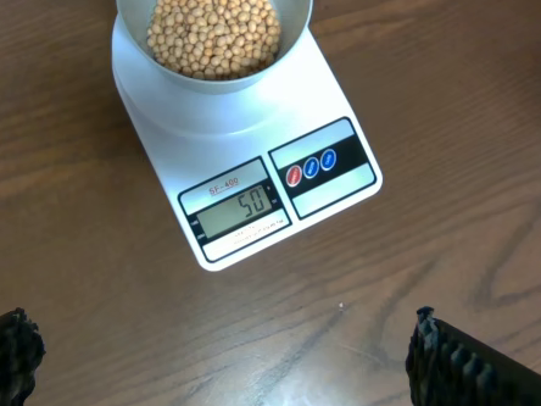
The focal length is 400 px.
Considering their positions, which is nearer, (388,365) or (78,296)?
(78,296)

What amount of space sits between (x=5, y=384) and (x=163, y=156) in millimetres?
210

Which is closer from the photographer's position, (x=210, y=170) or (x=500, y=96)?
(x=210, y=170)

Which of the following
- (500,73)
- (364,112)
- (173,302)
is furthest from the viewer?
(500,73)

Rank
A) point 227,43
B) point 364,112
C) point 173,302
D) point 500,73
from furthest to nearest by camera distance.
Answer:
point 500,73 > point 364,112 > point 173,302 > point 227,43

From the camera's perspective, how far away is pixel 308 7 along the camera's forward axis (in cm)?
24.2

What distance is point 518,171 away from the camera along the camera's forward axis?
1.126 feet

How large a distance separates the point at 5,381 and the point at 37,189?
0.24 m

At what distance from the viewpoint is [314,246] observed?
307 mm

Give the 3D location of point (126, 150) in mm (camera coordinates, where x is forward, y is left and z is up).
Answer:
(295, 112, 40)

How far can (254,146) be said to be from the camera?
0.29 meters

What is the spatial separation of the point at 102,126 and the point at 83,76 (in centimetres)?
4.5

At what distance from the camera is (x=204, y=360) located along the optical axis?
28.3 cm

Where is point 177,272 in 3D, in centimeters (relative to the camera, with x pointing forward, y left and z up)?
(28.9, 7.0, -5.2)

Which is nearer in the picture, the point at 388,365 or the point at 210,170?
the point at 210,170

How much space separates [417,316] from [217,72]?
230 mm

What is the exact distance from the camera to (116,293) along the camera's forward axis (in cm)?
27.9

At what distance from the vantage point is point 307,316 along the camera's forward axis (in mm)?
299

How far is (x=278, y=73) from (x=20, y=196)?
212mm

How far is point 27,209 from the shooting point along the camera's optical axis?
27.8 centimetres

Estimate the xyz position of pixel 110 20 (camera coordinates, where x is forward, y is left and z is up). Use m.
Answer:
(0.309, 0.131, 0.149)

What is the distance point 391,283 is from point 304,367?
9.2cm

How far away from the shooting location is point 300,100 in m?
0.30
